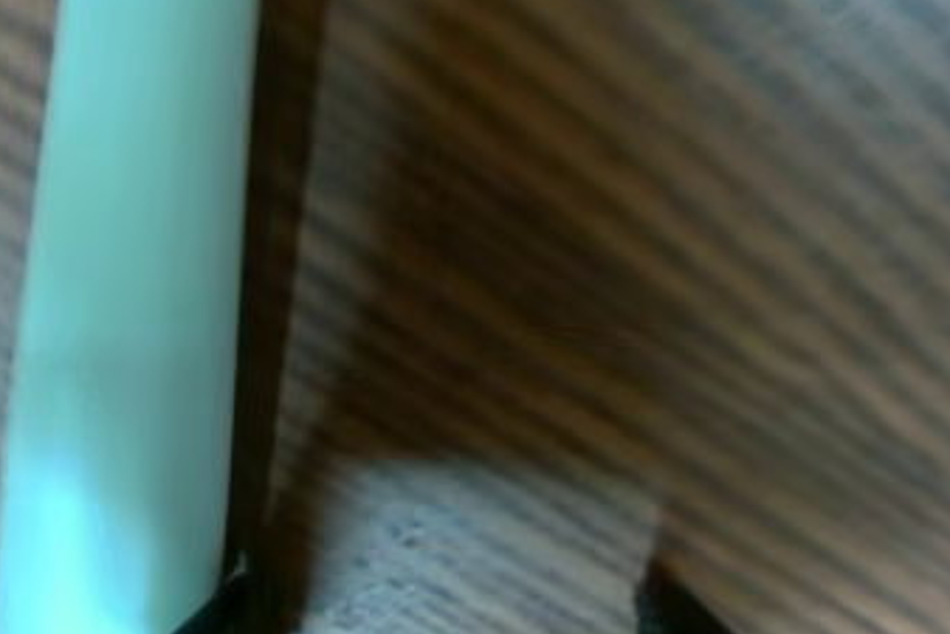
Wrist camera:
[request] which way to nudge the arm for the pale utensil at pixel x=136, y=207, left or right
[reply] left
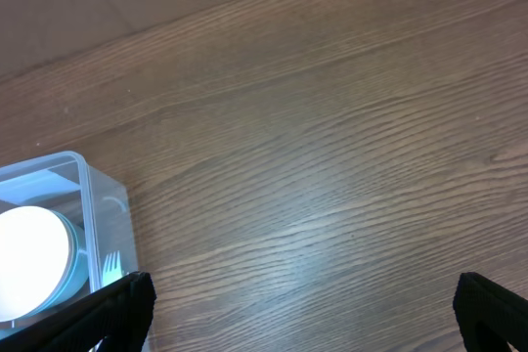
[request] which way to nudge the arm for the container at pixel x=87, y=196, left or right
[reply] left
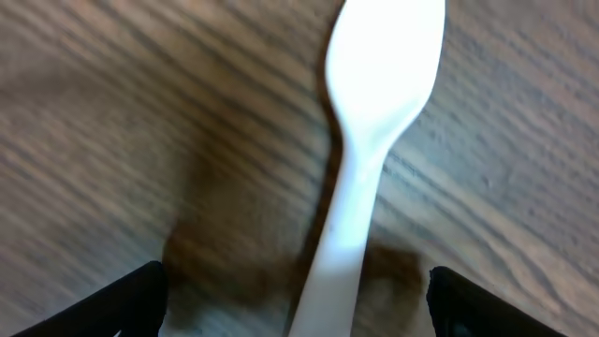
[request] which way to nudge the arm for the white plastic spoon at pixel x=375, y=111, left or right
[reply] right
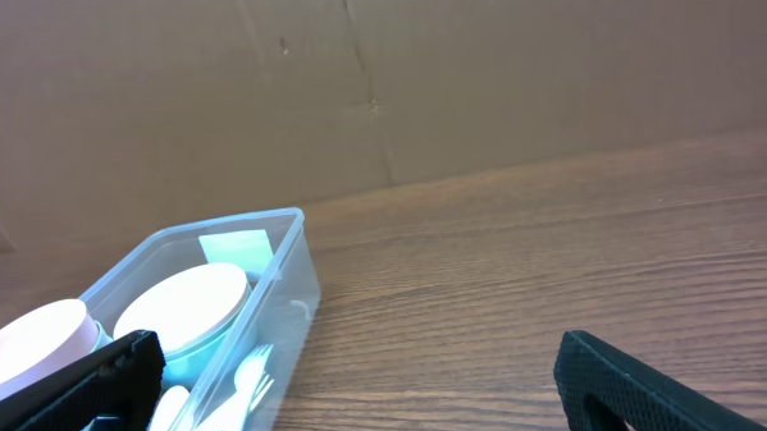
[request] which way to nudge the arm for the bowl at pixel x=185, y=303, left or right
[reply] left
